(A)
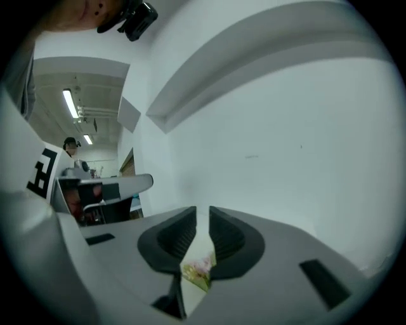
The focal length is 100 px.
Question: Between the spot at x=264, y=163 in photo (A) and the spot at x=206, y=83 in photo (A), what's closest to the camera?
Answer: the spot at x=264, y=163 in photo (A)

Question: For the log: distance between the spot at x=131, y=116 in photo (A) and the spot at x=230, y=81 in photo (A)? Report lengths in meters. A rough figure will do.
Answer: 0.80 metres

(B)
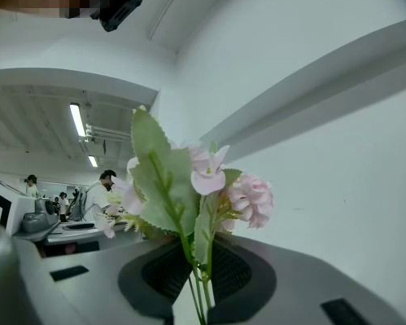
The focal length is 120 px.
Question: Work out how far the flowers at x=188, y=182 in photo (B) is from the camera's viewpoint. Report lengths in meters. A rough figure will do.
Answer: 0.08 metres

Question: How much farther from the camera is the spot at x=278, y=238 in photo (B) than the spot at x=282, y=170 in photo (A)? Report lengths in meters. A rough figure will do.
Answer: 0.15 metres

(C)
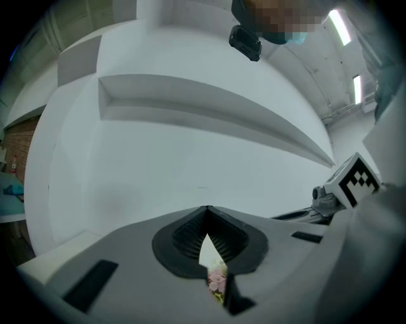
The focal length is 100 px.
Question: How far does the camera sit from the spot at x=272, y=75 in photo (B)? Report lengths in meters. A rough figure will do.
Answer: 0.39 metres

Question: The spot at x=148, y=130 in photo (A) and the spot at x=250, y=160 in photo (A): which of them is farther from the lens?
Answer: the spot at x=148, y=130 in photo (A)

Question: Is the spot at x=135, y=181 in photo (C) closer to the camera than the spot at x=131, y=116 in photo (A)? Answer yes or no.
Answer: yes

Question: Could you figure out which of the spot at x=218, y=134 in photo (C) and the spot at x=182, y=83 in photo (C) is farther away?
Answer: the spot at x=218, y=134 in photo (C)

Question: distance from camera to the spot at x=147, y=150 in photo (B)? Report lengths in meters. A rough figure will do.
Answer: 0.08 metres

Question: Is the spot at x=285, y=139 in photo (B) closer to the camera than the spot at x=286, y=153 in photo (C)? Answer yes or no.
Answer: yes

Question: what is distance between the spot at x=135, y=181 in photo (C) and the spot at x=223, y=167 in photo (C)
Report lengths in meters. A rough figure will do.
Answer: 0.41 metres

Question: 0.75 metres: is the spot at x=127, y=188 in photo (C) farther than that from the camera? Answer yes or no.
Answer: no

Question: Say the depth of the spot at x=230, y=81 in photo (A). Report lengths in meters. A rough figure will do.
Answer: 0.35 metres

